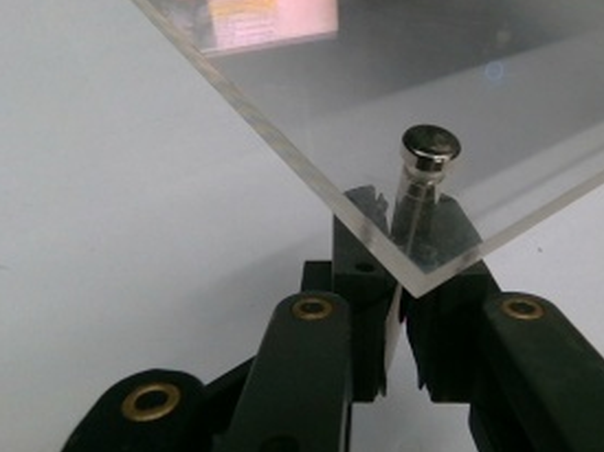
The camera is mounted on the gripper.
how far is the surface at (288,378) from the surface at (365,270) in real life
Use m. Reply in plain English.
It comes to 0.028 m.
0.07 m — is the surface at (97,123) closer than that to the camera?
No.
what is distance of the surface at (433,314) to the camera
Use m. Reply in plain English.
It's roughly 0.075 m from the lens.
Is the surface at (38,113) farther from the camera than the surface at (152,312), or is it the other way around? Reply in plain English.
The surface at (38,113) is further away.
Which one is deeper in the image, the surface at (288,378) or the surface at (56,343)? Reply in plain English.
Looks like the surface at (56,343).
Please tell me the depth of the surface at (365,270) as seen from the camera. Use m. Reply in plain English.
I'd say 0.082 m.
